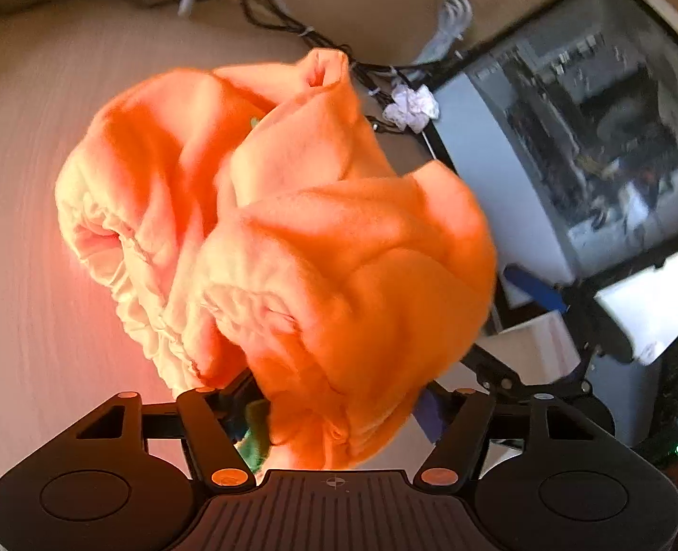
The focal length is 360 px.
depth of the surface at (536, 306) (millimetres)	358
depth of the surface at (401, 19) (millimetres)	401
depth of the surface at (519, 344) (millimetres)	441
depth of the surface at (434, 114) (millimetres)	443
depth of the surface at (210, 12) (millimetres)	288
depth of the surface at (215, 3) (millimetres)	299
